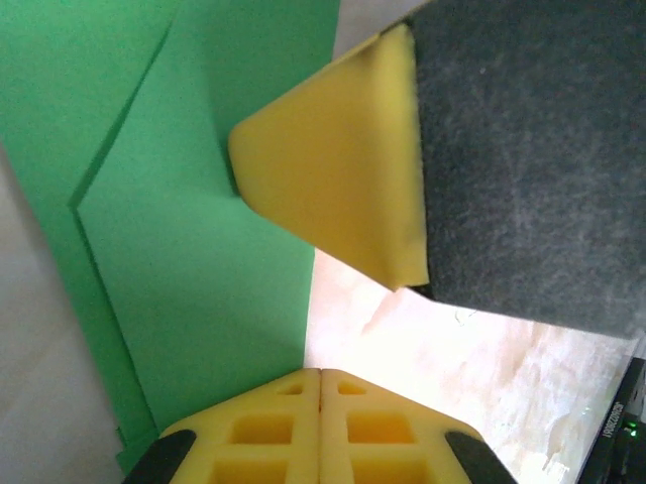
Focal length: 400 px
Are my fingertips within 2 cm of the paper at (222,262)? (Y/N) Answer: N
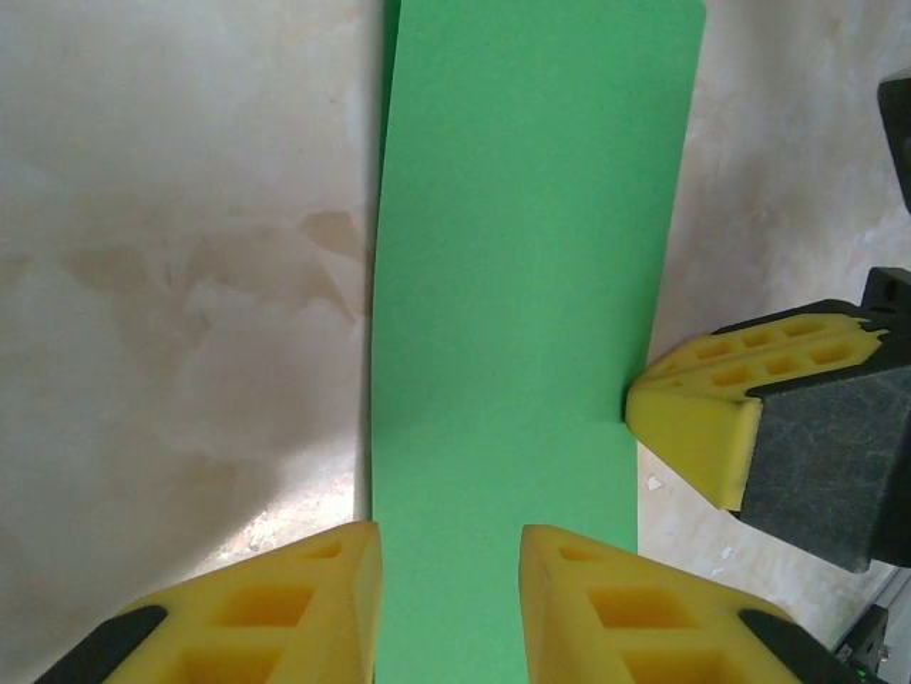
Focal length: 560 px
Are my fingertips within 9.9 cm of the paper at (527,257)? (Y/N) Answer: Y
